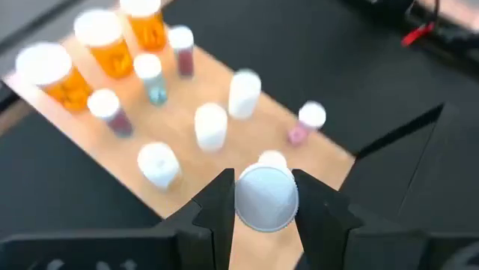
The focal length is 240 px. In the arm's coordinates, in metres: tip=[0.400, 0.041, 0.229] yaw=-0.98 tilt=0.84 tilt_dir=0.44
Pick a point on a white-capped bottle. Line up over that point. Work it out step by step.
White-capped bottle: pixel (267, 196)
Going straight down, the gripper lands at: (264, 179)
Error right in the image ≈ -0.003 m
Error up in the image ≈ -0.011 m
Image right, in the arm's axes = (cos(yaw), sin(yaw)) = (cos(-0.98), sin(-0.98)) = (0.557, -0.830)
Image up, in the arm's axes = (-sin(yaw), cos(yaw)) = (0.830, 0.557)
Move = error right · image right + error up · image up = -0.003 · (0.557, -0.830) + (-0.011) · (0.830, 0.557) = (-0.011, -0.004) m
New position = tip + move = (0.400, 0.041) + (-0.011, -0.004) = (0.389, 0.037) m
Length of the move = √((-0.011)² + (-0.004)²) = 0.012 m
Lined up already (within 0.02 m)? 0.012 < 0.02, so yes
